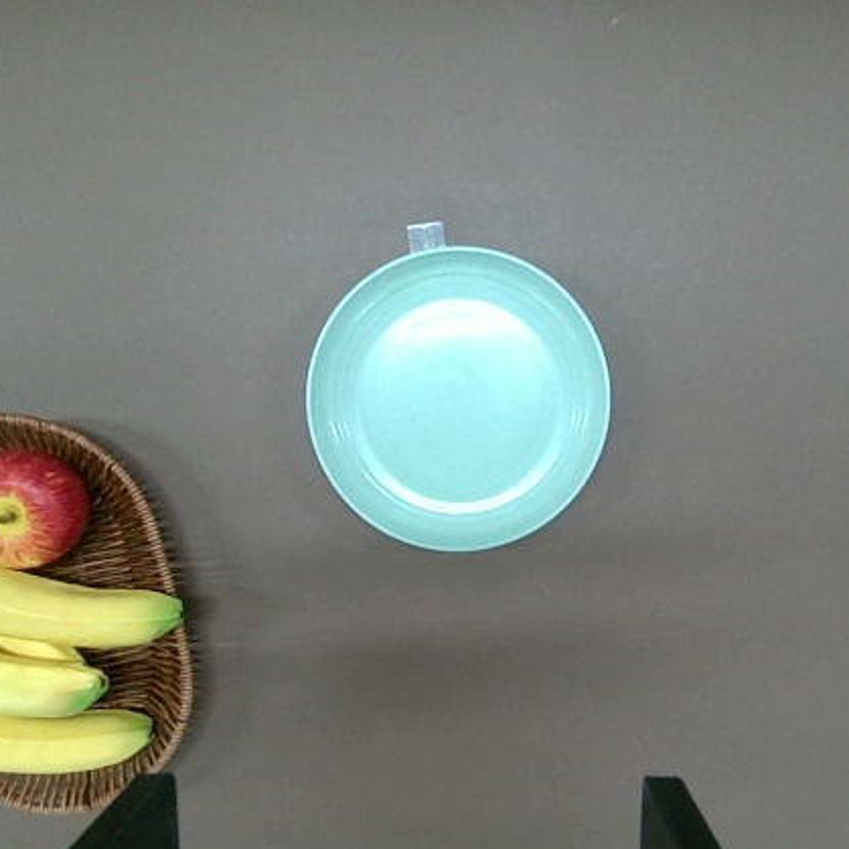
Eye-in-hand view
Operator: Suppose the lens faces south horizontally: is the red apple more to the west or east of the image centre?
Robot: east
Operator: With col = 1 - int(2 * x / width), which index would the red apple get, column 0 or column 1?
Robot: column 1
